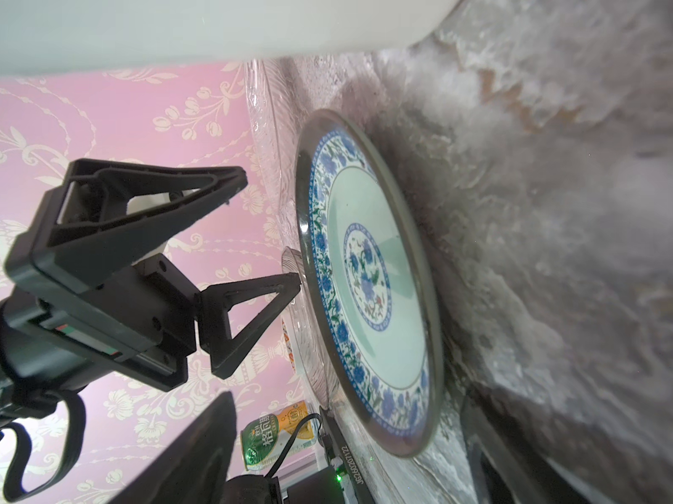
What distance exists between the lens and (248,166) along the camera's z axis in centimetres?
51.1

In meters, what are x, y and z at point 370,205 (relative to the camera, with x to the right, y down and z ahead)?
(0.015, -0.020, 0.125)

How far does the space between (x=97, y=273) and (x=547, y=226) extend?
149mm

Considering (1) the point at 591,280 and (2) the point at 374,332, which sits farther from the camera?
(2) the point at 374,332

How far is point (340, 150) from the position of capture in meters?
0.134

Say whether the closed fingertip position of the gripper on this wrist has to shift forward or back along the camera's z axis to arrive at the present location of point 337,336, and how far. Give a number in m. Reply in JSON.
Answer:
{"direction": "forward", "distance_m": 0.104}

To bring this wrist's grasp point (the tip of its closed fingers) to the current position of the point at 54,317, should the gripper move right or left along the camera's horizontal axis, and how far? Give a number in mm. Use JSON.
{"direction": "left", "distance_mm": 115}

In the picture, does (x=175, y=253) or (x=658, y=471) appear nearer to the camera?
(x=658, y=471)

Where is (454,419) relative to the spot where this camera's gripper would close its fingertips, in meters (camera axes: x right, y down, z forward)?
(0.042, 0.011, 0.011)

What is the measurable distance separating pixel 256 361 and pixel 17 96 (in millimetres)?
513

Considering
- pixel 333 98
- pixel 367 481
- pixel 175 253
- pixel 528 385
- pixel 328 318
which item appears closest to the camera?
pixel 528 385

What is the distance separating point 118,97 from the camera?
17.18 inches

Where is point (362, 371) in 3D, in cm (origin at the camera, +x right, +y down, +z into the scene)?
(1.6, 6.8, 17.4)

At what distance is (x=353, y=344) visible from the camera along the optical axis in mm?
187

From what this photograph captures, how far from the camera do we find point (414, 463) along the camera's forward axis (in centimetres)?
15.2

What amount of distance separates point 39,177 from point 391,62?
1.809 feet

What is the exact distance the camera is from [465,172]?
0.249ft

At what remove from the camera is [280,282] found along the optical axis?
0.219 metres

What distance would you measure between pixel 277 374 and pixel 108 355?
1.542 ft

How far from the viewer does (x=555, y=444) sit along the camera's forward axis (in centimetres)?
6.8

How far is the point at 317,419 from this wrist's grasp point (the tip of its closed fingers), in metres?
0.365

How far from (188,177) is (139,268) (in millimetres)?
74

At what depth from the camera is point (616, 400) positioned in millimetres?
53

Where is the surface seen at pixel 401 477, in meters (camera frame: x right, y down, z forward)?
(0.040, 0.129, 0.175)

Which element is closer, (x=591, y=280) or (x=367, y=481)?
(x=591, y=280)

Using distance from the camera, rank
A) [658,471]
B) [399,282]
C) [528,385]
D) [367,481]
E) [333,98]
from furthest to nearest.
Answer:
[367,481]
[333,98]
[399,282]
[528,385]
[658,471]

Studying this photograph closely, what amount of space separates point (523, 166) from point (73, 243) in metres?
0.145
